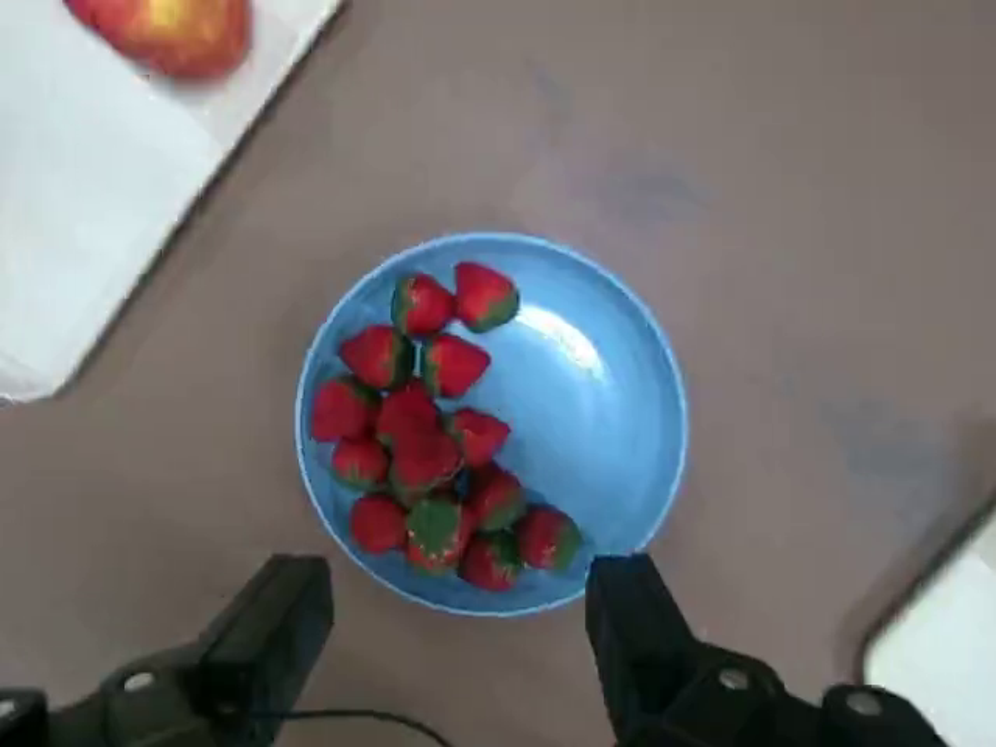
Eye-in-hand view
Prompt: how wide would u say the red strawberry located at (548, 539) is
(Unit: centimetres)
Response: 3.3 centimetres

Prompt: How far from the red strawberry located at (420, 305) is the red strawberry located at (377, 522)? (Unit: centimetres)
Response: 11.2 centimetres

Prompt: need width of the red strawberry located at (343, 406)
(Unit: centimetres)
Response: 3.1 centimetres

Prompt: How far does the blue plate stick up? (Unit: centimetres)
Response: 2.4 centimetres

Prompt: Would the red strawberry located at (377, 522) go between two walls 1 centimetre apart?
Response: No

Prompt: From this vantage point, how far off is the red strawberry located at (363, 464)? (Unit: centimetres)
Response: 30.3 centimetres

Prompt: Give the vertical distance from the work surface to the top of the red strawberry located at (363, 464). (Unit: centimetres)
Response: 3.0 centimetres

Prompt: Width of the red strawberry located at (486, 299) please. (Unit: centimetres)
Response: 3.0 centimetres

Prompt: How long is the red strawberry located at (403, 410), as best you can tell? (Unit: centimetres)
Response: 3.1 centimetres

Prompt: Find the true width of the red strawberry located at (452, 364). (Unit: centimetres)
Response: 3.0 centimetres

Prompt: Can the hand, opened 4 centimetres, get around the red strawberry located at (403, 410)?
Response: Yes

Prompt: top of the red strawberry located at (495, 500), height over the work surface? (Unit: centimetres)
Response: 3.3 centimetres

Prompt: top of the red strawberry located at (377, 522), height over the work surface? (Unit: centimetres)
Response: 3.3 centimetres

